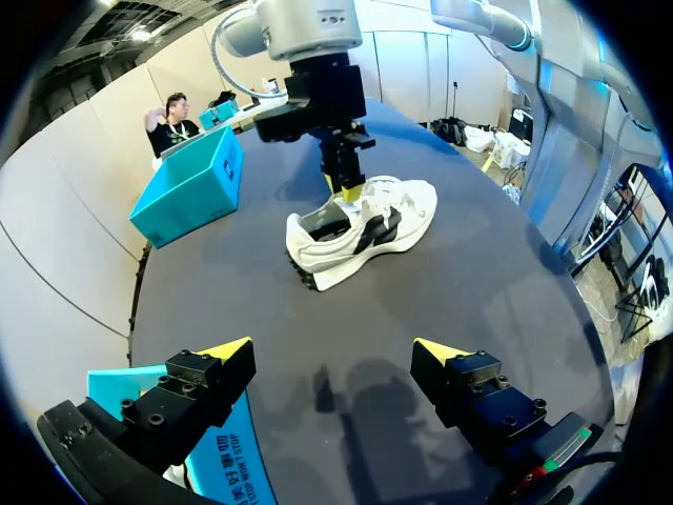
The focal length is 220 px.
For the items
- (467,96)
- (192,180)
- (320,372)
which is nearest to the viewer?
(320,372)

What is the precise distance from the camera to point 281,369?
28.8 centimetres

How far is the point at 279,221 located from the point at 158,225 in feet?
1.16

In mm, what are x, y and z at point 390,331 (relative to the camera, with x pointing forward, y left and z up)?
(295, -79, -105)

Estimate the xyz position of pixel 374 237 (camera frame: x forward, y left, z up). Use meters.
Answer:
(0.326, -0.060, 0.030)

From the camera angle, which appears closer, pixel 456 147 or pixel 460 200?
pixel 460 200

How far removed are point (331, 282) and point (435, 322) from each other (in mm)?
170

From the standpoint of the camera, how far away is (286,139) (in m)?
0.19

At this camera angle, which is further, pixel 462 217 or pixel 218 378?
pixel 462 217

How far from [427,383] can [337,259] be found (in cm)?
24.0

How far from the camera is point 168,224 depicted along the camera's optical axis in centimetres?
46.8

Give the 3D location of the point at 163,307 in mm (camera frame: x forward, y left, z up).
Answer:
(387, 388, -113)

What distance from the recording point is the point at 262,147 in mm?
730

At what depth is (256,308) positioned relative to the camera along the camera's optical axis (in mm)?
352

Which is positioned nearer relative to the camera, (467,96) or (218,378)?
(218,378)

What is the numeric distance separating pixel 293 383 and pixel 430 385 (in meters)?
0.25

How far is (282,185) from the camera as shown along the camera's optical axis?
21.46 inches

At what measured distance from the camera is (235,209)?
0.52 meters

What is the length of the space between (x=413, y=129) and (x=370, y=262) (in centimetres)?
56.0

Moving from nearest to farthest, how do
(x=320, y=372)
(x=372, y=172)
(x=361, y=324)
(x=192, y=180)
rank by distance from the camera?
(x=320, y=372) < (x=361, y=324) < (x=192, y=180) < (x=372, y=172)

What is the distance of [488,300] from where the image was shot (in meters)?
0.29

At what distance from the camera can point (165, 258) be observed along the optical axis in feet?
1.58

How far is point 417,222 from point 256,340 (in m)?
0.33
